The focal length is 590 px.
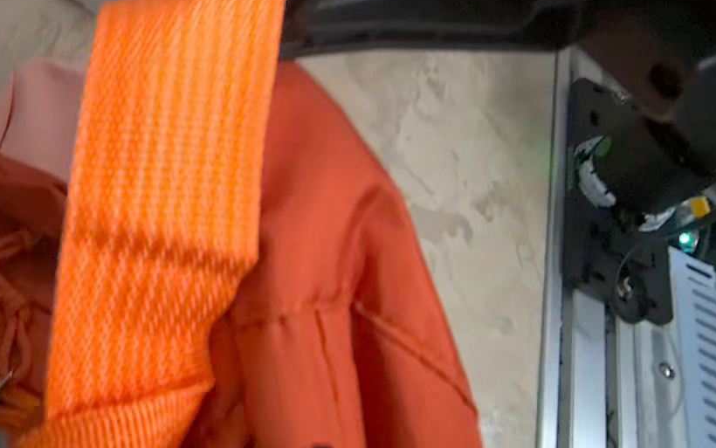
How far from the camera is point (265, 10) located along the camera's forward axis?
111 millimetres

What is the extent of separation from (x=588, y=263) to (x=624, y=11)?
35.5 centimetres

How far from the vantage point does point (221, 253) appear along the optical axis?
0.363 ft

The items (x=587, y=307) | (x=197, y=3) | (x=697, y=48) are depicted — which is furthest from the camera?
(x=587, y=307)

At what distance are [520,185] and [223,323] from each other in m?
0.412

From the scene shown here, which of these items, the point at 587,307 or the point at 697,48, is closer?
the point at 697,48

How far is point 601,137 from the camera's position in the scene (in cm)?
52.8

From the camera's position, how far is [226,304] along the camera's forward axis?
0.117 meters

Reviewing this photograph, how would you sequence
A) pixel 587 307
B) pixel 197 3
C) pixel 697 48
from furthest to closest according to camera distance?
pixel 587 307, pixel 697 48, pixel 197 3

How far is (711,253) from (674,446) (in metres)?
0.145

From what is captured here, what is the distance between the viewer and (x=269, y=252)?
119 mm

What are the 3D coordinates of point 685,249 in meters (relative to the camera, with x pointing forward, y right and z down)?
(0.525, 0.219, 0.011)

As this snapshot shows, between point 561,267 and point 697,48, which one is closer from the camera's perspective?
point 697,48

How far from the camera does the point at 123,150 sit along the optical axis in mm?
101

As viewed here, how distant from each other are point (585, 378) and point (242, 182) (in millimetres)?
380

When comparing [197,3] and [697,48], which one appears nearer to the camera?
[197,3]

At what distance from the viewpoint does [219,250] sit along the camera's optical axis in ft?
0.361

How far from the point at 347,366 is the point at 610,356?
1.241ft

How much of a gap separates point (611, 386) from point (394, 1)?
0.375 meters

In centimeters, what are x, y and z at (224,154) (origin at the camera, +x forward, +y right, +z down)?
(10.9, -2.5, -1.2)

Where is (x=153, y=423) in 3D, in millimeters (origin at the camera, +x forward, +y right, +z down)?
(111, -39, 36)

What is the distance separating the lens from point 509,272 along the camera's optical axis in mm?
459

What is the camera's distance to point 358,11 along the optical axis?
13.7 centimetres
